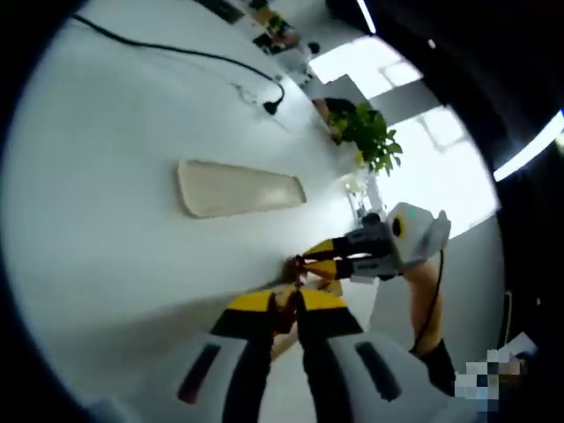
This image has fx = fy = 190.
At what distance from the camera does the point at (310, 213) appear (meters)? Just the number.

0.348

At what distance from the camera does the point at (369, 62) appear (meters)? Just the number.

2.464

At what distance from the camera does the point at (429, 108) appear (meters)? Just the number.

1.881

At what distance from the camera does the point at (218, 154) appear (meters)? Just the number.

0.191

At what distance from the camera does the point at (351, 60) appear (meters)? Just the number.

2.673

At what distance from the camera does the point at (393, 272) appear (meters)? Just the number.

0.202

